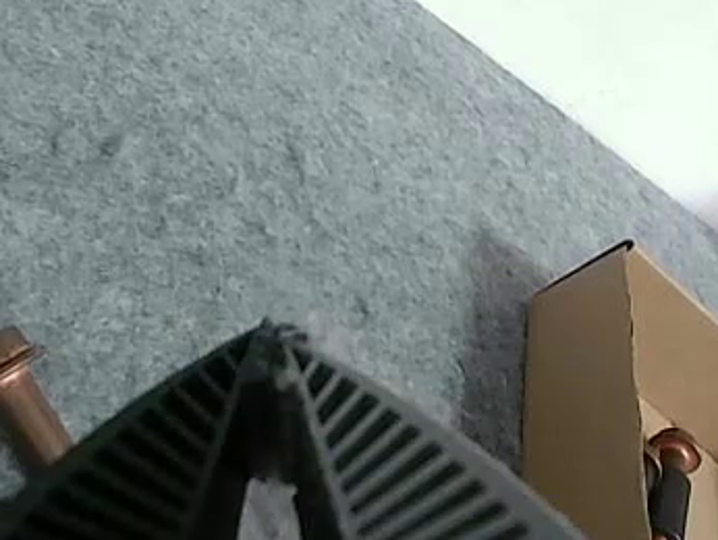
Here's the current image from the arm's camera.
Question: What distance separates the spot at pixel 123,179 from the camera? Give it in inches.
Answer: approximately 10.3 inches

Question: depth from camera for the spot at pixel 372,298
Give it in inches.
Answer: approximately 12.4 inches

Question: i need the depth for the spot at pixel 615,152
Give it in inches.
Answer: approximately 21.6 inches

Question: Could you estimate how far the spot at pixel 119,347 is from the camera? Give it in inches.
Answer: approximately 9.2 inches

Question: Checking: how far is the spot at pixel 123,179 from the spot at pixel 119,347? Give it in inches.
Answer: approximately 2.1 inches

